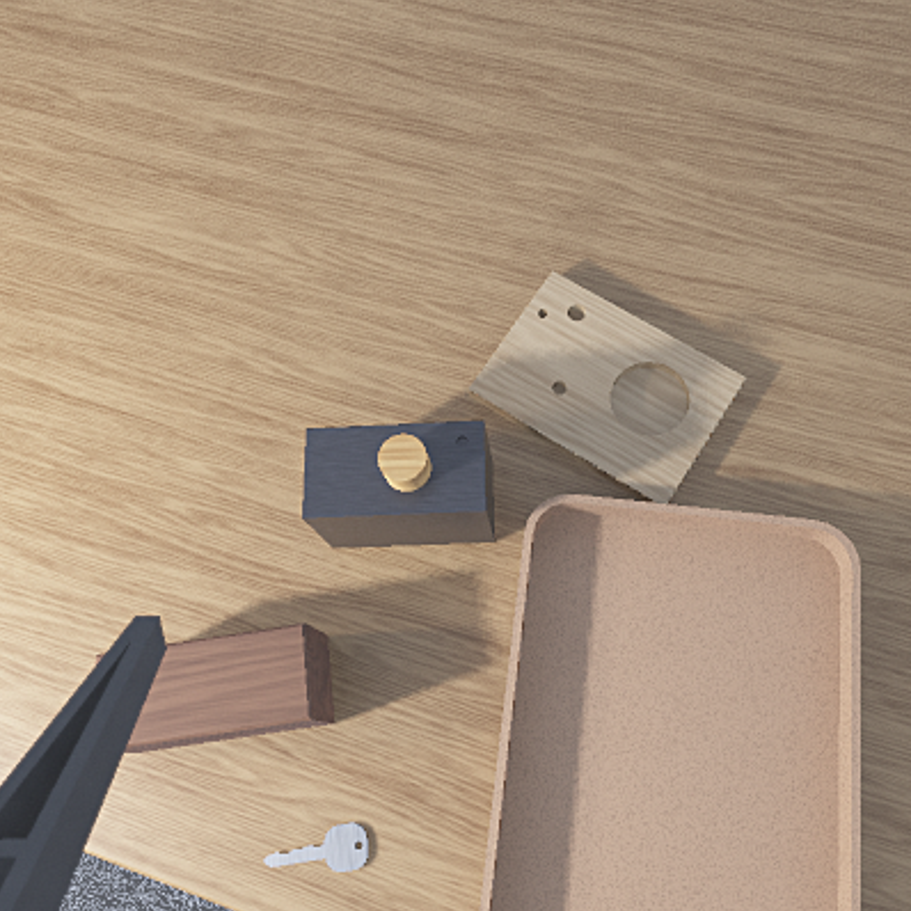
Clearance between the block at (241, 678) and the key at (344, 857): 5 centimetres
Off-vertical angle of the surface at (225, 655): 90°
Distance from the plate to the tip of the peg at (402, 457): 2 centimetres
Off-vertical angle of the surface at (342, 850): 89°
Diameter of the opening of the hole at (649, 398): 5 centimetres
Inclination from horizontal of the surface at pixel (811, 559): 0°
